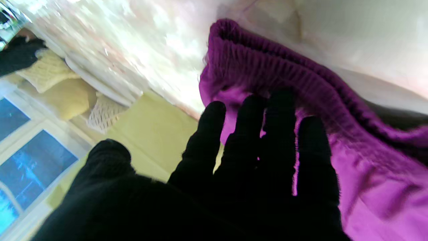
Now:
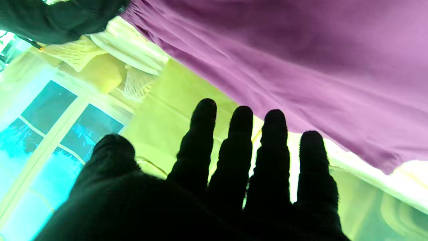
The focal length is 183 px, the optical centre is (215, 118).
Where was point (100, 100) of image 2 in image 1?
[57, 126]
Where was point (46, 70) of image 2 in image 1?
[2, 86]
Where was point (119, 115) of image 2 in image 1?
[75, 147]
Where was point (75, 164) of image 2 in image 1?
[2, 203]
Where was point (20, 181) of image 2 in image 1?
out of view
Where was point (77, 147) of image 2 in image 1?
[13, 180]
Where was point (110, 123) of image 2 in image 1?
[62, 154]
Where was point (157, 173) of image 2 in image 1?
hidden
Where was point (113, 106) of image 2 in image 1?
[71, 135]
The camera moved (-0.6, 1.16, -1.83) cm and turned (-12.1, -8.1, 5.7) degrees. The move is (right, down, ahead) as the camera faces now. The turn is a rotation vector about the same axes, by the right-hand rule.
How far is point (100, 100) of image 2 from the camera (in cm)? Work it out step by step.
Same point in image 1: (57, 126)
Lens distortion: small
Corrected for the turn = (57, 126) rotated by (12.1, 8.1, -5.7) degrees = (96, 101)
Shift in x = 96 − 100 = -4 px, too small to triangulate
Depth ≈ 89.7 cm
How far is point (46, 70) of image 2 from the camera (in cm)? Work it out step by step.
Same point in image 1: (2, 86)
Lens distortion: too large to triangulate
Depth ≈ 97.0 cm
